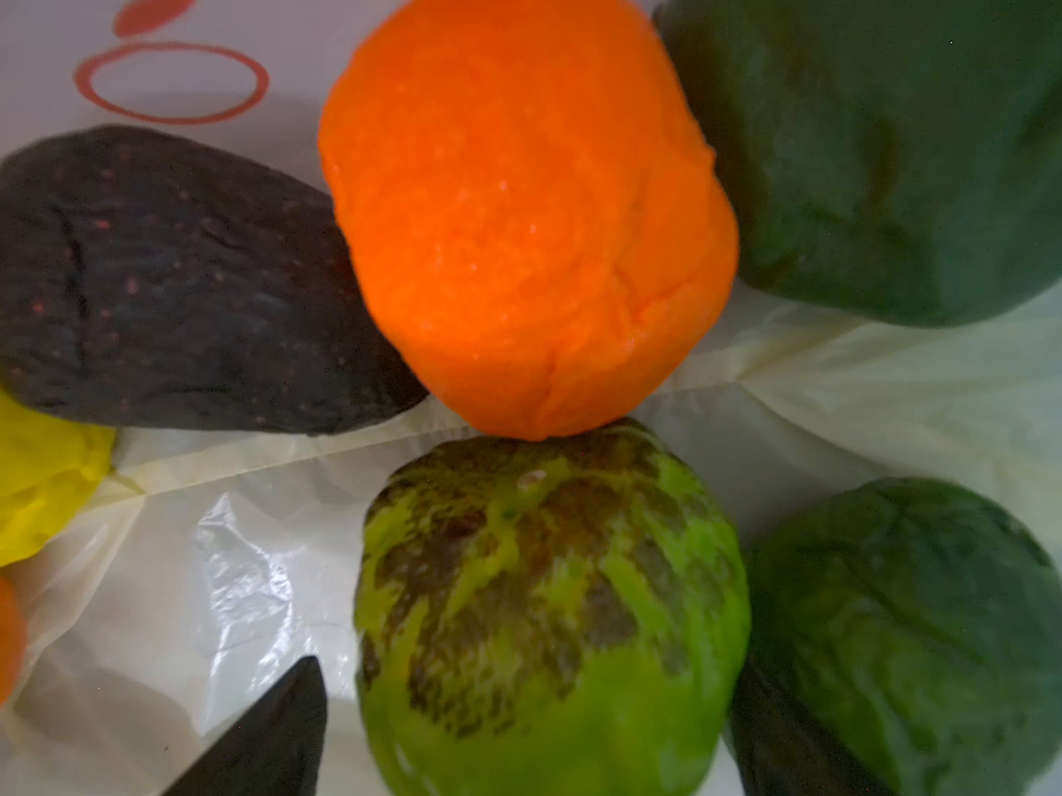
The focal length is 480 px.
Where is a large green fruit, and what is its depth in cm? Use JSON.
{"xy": [554, 600], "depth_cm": 6.5}
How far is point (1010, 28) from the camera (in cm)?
6.0
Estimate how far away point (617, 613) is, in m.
0.065
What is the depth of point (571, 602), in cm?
6.5
